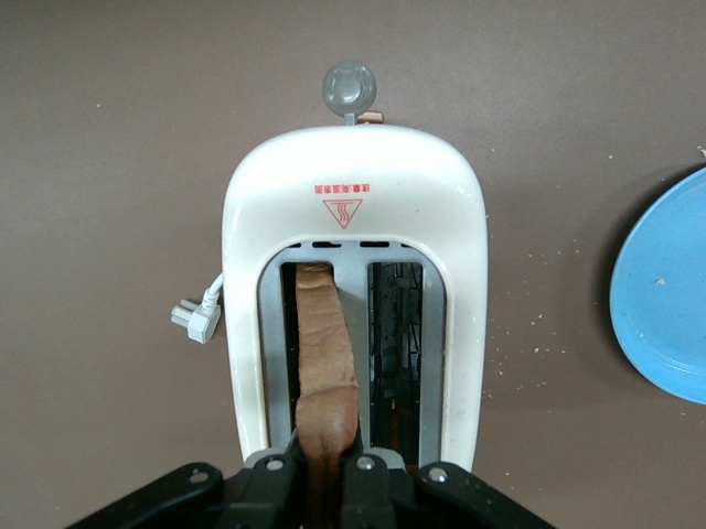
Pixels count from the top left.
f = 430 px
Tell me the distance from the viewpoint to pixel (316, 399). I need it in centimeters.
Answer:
14.4 cm
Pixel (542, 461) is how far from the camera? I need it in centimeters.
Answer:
39.2 cm
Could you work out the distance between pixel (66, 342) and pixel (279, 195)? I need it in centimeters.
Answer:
34.0 cm
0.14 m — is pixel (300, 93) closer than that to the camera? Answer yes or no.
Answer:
no
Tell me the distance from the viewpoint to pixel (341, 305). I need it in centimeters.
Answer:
18.6 cm
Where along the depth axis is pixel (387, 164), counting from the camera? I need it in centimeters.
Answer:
18.4 cm
